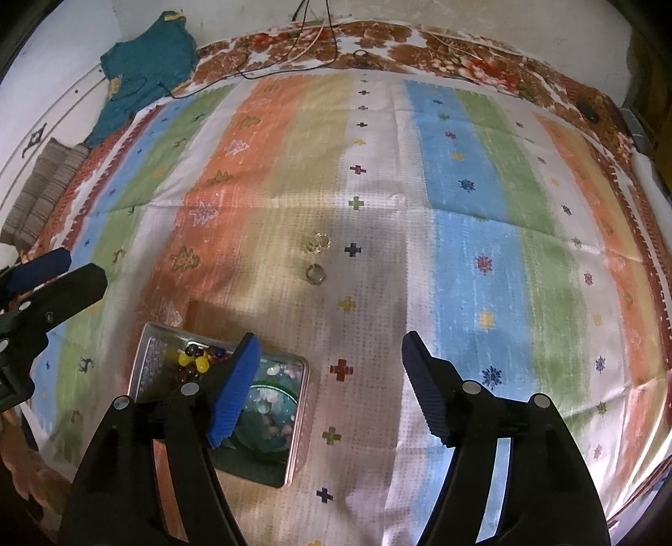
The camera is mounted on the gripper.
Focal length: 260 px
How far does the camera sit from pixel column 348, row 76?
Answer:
42.8 cm
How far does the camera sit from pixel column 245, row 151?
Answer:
33.5 cm
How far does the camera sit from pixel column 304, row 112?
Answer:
36.8 cm
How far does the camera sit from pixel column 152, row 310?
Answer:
23.0 cm
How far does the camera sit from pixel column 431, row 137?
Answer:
32.8 cm
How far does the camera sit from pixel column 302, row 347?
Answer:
22.0 cm
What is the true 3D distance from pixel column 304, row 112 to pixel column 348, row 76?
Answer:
17.8 cm
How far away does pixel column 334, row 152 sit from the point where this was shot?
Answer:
31.6 cm
